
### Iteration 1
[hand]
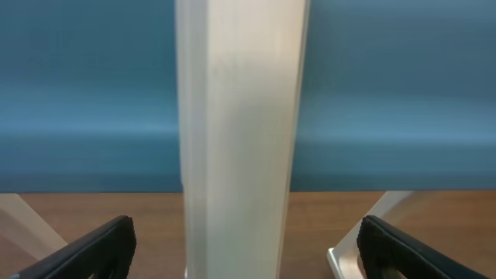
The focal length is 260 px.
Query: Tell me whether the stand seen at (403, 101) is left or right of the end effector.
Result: Looks like right.

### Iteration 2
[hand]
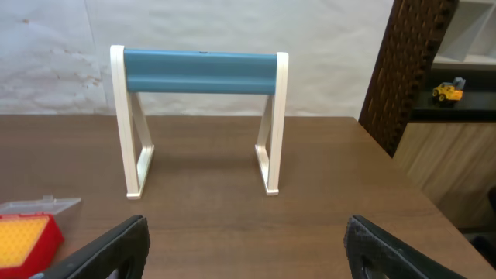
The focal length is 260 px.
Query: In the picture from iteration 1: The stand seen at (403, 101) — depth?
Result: 0.09 metres or so.
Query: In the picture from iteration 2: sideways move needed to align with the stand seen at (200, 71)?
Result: That's 0.09 metres to the left.
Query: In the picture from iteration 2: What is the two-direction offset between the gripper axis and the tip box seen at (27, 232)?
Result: Shift 0.33 metres to the left and 0.22 metres down.
